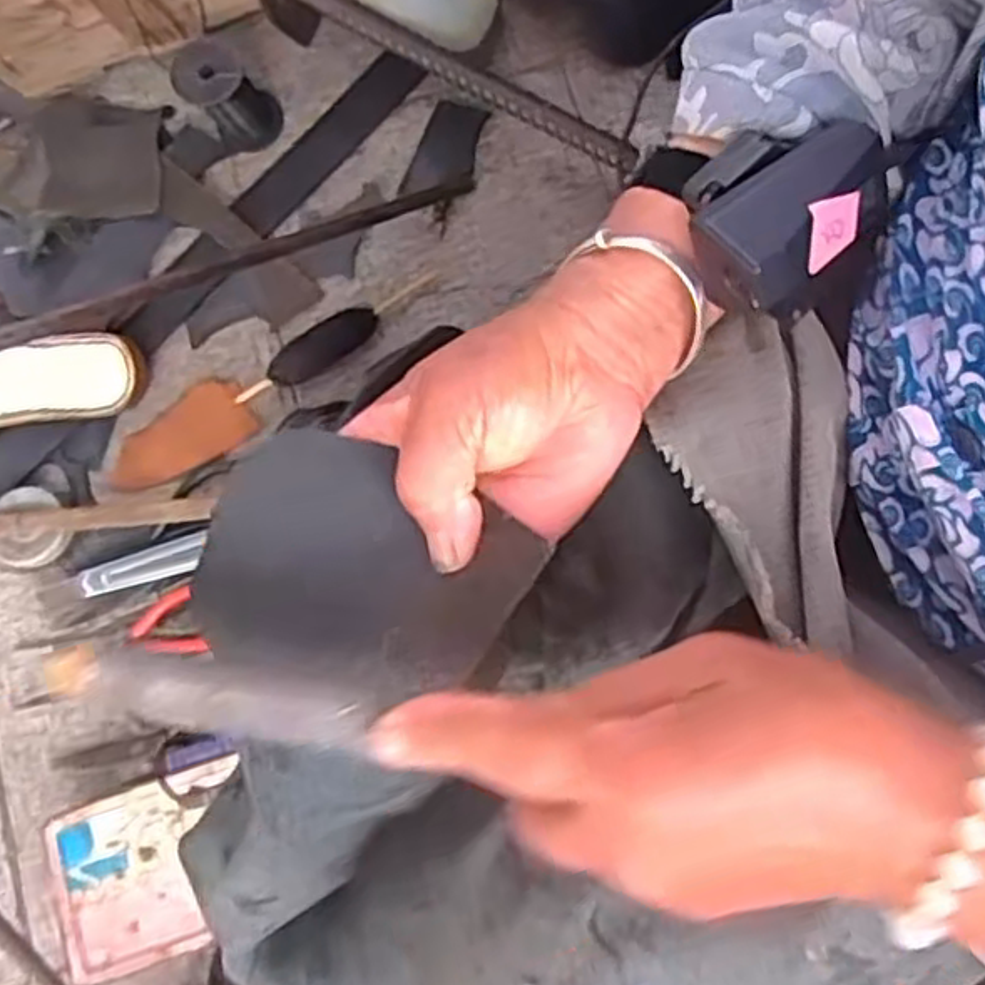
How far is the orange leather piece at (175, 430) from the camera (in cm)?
80.2
